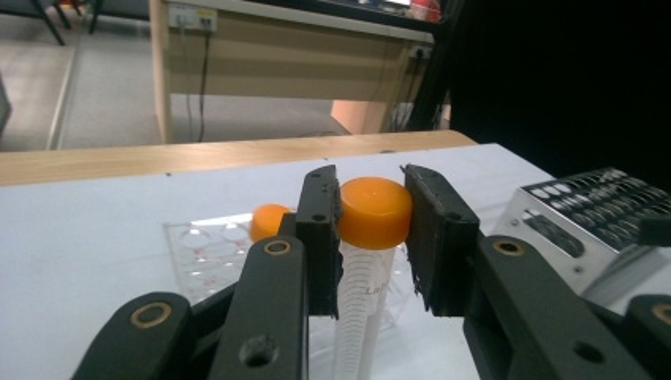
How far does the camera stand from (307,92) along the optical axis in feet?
5.569

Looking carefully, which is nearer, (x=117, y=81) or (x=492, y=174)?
(x=492, y=174)

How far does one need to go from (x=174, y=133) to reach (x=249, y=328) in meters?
1.843

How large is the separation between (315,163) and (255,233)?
0.309 meters

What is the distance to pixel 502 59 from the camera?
4.240 feet

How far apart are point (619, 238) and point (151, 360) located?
1.280 feet

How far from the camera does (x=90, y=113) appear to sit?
6.005ft

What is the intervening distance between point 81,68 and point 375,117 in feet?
6.654

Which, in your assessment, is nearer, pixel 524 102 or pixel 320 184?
pixel 320 184

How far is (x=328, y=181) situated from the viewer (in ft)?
0.327

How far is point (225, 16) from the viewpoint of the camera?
4.430 ft

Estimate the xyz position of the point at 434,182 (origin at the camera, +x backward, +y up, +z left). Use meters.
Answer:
(-0.096, 0.002, -0.028)

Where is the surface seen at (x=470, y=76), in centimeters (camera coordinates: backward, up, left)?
(-144.1, 47.6, -57.1)

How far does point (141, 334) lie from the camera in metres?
0.052

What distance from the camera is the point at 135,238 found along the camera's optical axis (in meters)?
0.287

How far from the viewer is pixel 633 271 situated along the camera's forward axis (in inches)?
15.89

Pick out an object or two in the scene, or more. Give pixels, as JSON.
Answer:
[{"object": "clear plastic test tube", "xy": [364, 307]}]

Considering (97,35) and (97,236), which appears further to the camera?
(97,35)
